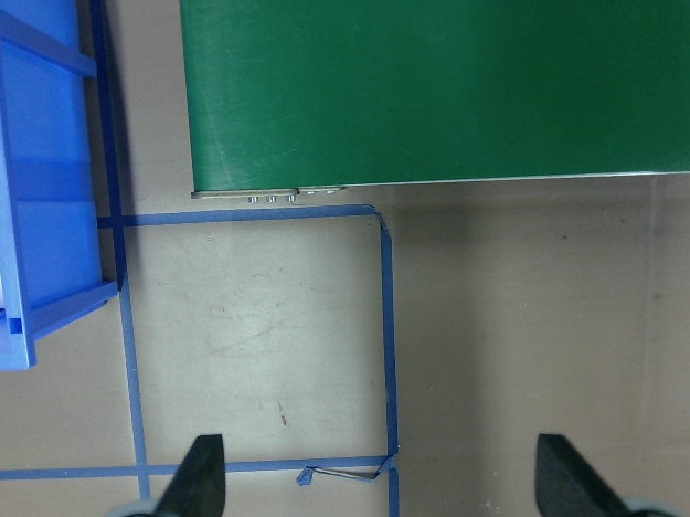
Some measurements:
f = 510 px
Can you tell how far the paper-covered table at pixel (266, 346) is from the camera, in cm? 47.3 cm
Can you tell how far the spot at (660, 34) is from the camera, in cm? 37.2 cm
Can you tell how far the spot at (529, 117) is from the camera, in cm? 37.9 cm
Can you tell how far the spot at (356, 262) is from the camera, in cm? 46.3 cm
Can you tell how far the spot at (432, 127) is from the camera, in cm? 37.9 cm
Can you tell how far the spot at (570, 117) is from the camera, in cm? 37.9 cm
